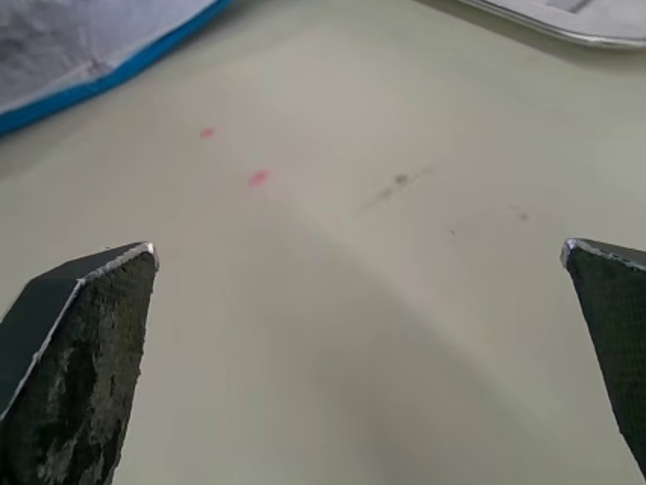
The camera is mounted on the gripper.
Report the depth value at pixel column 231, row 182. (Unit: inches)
About 8.3 in from the camera.
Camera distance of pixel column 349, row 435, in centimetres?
14.9 cm.
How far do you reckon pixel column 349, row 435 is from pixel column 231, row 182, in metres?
Around 0.100 m, point to point.
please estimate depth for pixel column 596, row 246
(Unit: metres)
Around 0.093 m.
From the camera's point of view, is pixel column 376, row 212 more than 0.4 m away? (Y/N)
N.
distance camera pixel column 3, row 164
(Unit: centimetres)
23.7 cm, roughly.
